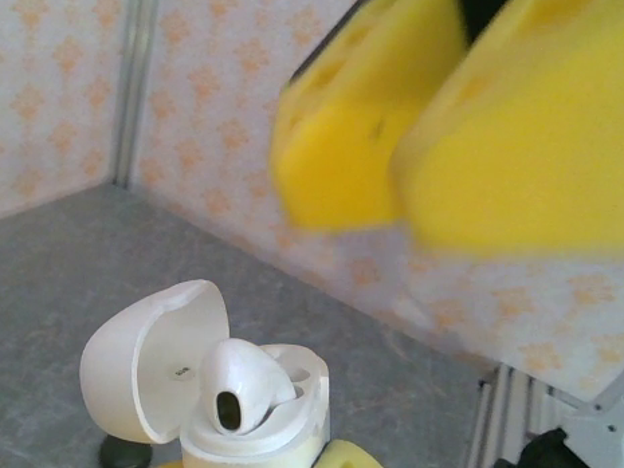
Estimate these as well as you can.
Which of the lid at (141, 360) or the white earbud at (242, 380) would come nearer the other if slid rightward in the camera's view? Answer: the lid
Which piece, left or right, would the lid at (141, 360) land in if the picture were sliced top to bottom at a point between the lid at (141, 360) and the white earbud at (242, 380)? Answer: left
